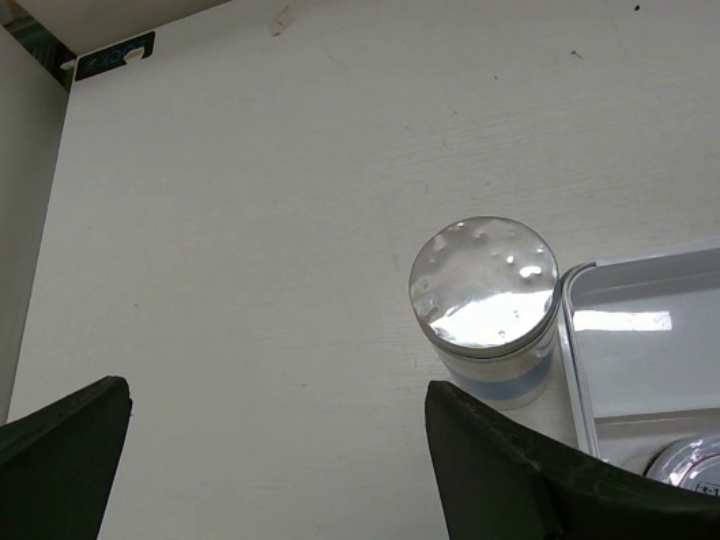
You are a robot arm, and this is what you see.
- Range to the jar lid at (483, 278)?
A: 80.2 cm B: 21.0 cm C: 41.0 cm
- B
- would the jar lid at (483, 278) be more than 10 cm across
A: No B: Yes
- A
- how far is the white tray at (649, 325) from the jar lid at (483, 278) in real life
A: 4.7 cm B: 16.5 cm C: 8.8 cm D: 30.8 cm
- B
